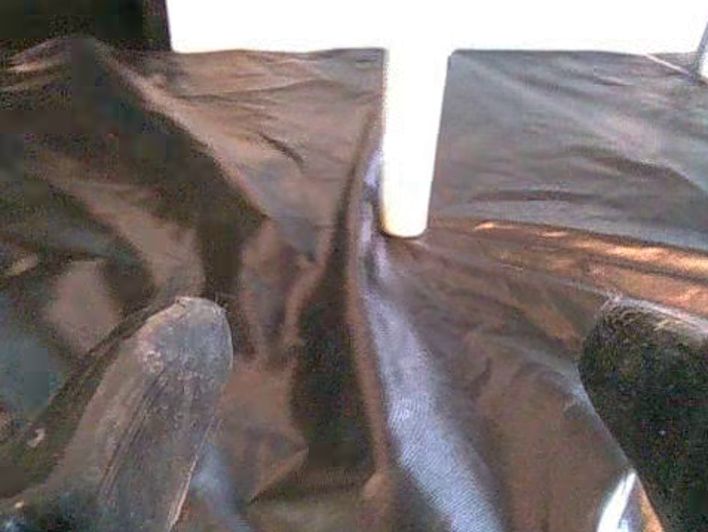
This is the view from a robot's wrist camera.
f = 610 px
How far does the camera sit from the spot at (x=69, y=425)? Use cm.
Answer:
It's 6.3 centimeters away.
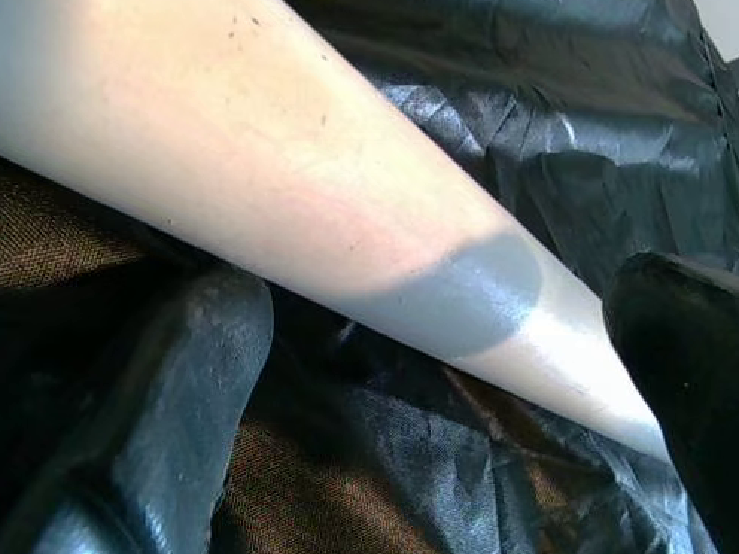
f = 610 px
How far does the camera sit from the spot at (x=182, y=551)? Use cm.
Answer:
It's 6.7 centimeters away.
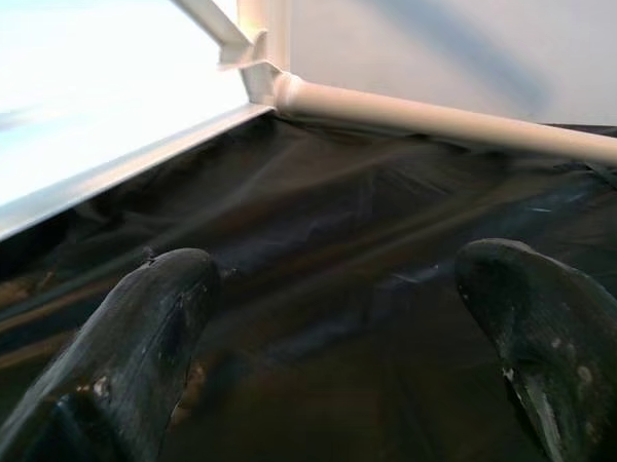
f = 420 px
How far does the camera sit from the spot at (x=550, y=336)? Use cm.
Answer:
It's 6.9 centimeters away.
